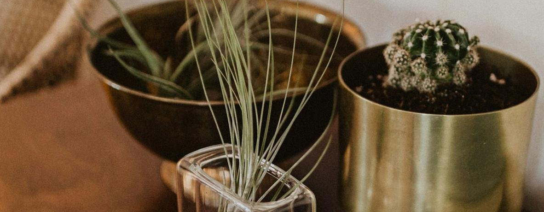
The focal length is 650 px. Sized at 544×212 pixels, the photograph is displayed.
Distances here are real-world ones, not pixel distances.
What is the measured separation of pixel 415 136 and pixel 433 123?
2 cm

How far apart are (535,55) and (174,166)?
0.41 metres

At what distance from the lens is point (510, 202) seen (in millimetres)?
570

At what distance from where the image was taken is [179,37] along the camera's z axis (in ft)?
2.92

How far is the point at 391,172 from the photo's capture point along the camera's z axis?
537mm

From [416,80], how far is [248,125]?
0.15m

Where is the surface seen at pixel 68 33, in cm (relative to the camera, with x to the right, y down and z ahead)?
(-38, -13, 121)

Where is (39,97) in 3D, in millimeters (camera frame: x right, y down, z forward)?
(-347, -13, 966)

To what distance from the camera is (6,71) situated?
1.45 m

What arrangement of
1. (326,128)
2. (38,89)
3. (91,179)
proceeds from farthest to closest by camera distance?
(38,89) > (91,179) > (326,128)

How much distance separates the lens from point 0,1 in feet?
4.62

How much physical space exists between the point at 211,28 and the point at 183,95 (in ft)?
0.58

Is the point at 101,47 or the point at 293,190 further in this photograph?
the point at 101,47

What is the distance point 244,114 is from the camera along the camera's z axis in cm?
52

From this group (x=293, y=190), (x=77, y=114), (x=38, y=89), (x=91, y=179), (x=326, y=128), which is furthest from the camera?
(x=38, y=89)

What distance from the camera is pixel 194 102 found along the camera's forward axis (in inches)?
24.5

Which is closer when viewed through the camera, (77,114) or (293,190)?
(293,190)

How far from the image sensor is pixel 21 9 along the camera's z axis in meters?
1.42

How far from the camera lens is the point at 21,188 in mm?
750

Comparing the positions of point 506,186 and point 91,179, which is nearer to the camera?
point 506,186

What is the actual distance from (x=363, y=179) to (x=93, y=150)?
40cm

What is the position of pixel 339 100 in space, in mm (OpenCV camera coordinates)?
(61, -5, 585)

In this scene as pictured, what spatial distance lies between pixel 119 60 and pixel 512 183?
0.39 metres
